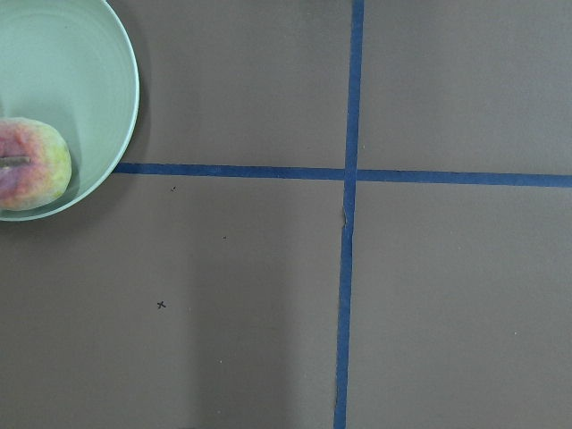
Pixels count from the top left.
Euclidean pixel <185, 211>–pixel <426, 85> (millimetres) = 240
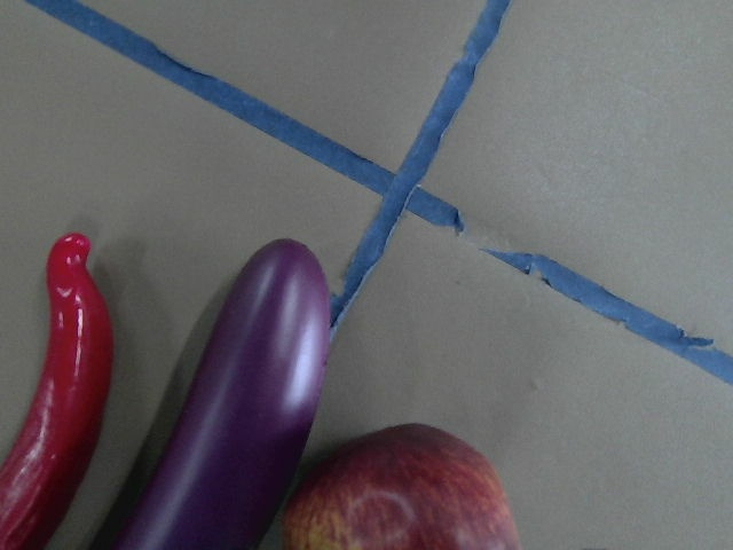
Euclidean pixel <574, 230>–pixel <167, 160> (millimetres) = 161
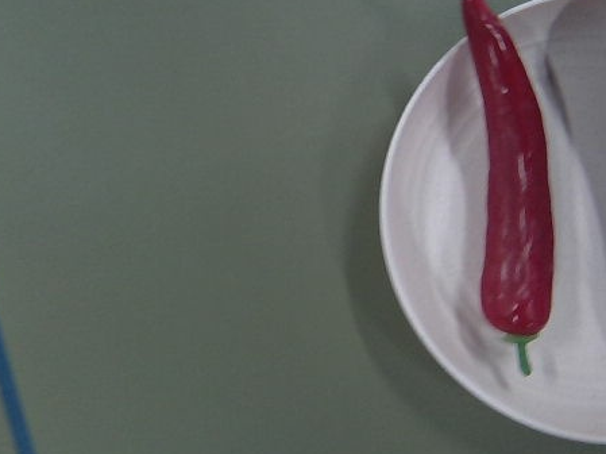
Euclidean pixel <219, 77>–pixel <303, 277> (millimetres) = 120
